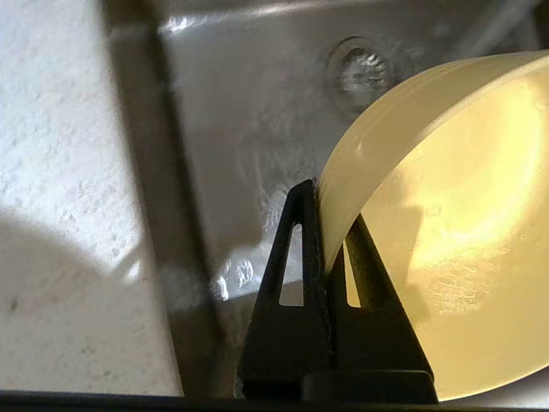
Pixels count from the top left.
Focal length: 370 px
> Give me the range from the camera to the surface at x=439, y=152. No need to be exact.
15 centimetres
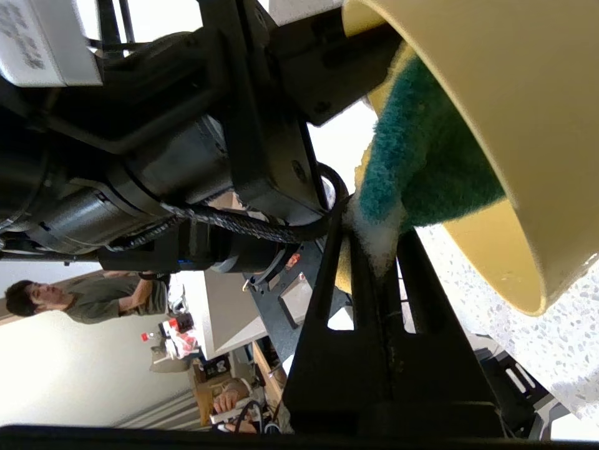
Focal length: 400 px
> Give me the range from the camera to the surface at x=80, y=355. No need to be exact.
364 centimetres
